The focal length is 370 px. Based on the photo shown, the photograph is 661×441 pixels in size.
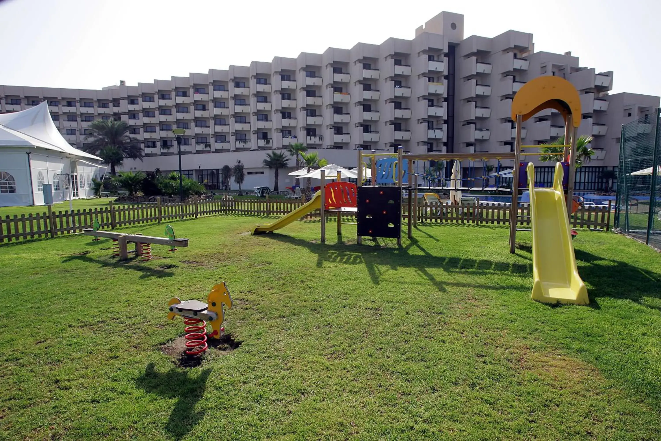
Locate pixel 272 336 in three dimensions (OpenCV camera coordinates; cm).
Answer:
(-79, 155, 496)

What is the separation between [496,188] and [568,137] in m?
2.50

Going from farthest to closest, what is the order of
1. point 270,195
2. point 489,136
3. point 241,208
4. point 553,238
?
point 489,136, point 270,195, point 241,208, point 553,238

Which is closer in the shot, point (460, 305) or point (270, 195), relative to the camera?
point (460, 305)

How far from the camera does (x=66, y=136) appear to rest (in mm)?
64250

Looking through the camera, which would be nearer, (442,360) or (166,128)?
(442,360)

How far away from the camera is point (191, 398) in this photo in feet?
11.9

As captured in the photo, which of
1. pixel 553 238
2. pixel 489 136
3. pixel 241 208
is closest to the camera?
pixel 553 238

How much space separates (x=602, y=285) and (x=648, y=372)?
11.3 ft

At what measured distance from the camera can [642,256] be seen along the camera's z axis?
29.5ft

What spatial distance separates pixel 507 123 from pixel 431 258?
47.8 metres

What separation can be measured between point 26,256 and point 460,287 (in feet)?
35.9

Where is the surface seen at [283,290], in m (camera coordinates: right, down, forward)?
(-0.89, 1.30, 6.93)

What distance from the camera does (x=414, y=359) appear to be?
4266 millimetres

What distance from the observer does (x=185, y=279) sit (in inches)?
301

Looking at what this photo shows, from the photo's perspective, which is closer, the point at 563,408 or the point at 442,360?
the point at 563,408

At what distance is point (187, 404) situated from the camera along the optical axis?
11.6 ft

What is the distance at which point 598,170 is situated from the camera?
2045 inches

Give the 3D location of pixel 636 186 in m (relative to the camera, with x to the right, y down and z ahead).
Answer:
(9.37, -1.04, 11.32)

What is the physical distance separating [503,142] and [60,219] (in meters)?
52.4

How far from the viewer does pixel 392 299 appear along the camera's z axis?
6.34 metres

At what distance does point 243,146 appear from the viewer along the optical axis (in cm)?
5912

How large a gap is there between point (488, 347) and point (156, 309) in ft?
16.2
